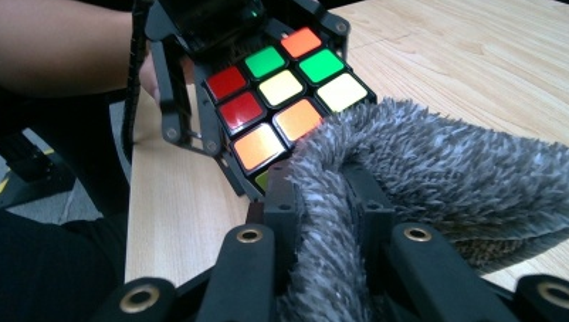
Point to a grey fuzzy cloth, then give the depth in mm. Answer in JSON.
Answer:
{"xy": [443, 170], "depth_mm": 91}

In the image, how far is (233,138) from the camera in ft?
0.516

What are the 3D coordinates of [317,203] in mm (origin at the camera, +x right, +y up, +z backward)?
(9, -11, -82)

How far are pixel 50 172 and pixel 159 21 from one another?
1410 mm

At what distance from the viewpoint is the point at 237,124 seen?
0.522 feet

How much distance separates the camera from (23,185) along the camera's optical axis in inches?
48.56

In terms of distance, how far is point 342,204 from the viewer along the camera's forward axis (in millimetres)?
81

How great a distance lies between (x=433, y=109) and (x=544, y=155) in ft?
0.760

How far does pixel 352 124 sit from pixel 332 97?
61mm

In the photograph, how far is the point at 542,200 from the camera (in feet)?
0.281

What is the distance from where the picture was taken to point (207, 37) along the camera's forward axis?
174 millimetres

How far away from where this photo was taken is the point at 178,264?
0.738 feet

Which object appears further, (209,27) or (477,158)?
(209,27)

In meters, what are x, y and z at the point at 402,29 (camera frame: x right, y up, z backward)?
(0.168, 0.188, -0.435)

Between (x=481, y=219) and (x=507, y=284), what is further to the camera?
(x=507, y=284)

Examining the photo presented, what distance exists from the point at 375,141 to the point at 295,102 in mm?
72

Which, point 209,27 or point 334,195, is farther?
point 209,27

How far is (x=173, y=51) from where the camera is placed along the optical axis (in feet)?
0.568
